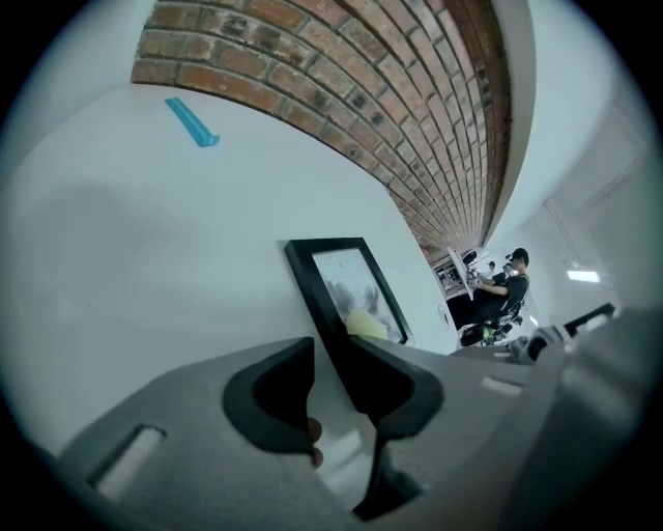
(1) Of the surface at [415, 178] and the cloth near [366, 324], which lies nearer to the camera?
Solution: the cloth near [366, 324]
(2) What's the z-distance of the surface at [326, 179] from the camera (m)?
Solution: ~0.255m
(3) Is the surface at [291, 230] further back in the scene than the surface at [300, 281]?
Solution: yes
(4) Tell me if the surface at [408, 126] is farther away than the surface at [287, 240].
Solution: yes
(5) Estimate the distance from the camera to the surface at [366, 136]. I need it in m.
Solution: ~0.383m
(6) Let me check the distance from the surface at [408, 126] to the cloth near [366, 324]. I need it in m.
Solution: ~0.579m
